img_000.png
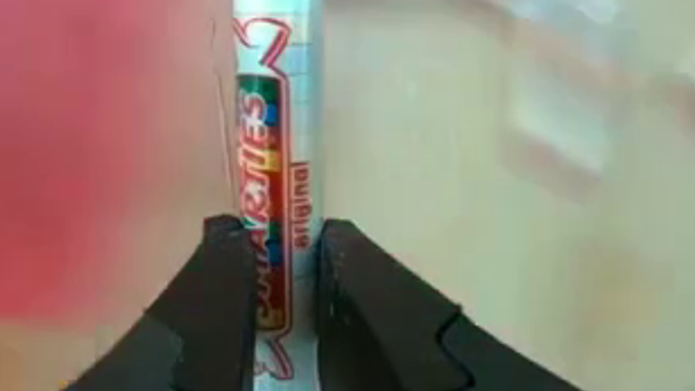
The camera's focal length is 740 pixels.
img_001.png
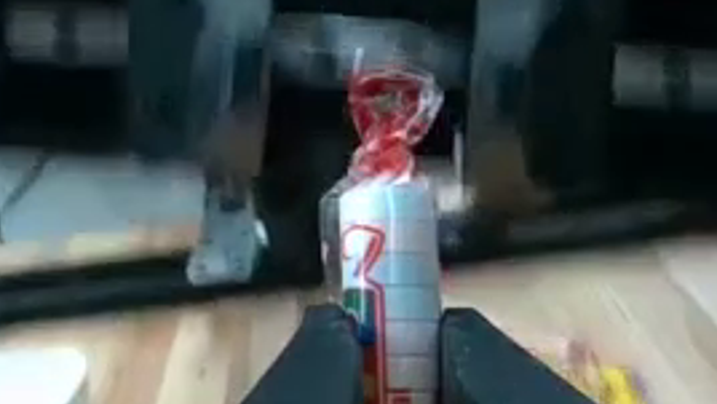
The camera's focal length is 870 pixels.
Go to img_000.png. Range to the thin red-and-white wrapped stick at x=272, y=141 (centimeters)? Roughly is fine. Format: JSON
{"answer_cm": 9}
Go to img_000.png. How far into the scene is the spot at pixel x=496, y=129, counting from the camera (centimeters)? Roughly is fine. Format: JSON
{"answer_cm": 28}
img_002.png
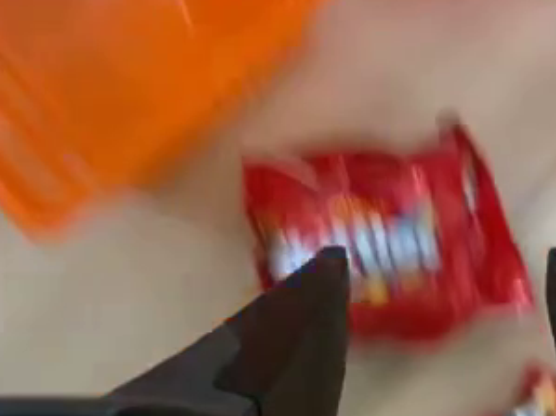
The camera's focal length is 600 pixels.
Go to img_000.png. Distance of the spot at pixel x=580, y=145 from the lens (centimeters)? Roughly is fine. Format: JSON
{"answer_cm": 29}
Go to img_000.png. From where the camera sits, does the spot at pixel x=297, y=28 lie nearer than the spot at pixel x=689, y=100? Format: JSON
{"answer": true}
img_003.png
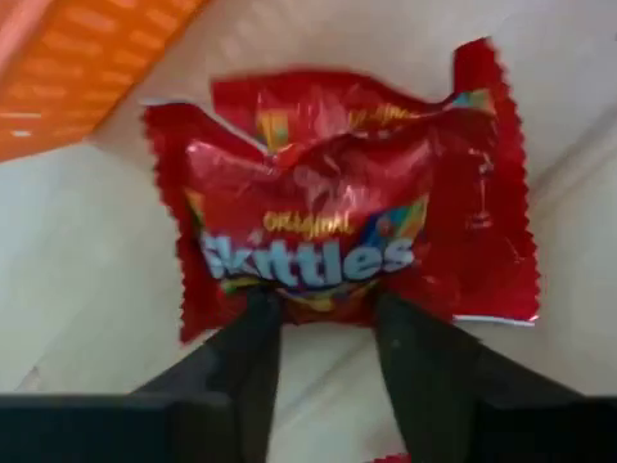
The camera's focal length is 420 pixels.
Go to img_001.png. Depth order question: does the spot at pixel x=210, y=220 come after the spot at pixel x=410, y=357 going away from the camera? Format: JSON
{"answer": true}
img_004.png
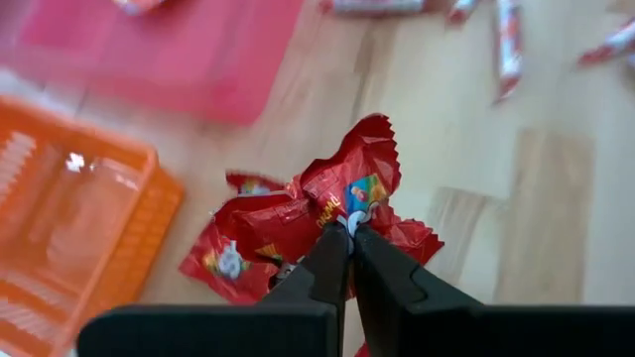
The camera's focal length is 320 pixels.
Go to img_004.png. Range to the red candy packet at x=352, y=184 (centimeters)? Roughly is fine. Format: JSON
{"answer_cm": 12}
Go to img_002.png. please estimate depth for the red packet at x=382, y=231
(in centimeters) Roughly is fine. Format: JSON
{"answer_cm": 19}
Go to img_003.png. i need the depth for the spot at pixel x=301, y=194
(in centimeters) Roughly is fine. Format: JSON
{"answer_cm": 9}
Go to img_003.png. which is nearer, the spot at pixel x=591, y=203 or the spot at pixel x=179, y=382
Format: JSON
{"answer": "spot at pixel x=179, y=382"}
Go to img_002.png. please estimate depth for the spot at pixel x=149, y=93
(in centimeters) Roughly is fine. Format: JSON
{"answer_cm": 23}
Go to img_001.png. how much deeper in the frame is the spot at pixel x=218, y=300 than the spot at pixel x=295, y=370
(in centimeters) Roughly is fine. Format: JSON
{"answer_cm": 58}
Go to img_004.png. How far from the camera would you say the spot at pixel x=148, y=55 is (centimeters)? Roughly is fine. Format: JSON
{"answer_cm": 25}
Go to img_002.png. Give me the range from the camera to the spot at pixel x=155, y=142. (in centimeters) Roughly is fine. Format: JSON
{"answer_cm": 17}
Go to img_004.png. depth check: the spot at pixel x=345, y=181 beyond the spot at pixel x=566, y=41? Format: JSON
{"answer": false}
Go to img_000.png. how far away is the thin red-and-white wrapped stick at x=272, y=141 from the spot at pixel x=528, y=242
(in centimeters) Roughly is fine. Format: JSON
{"answer_cm": 21}
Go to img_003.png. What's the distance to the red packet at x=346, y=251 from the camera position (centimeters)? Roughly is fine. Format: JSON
{"answer_cm": 9}
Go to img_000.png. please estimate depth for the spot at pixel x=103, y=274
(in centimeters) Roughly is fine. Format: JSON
{"answer_cm": 25}
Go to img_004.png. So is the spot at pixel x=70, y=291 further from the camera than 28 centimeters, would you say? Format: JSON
{"answer": false}
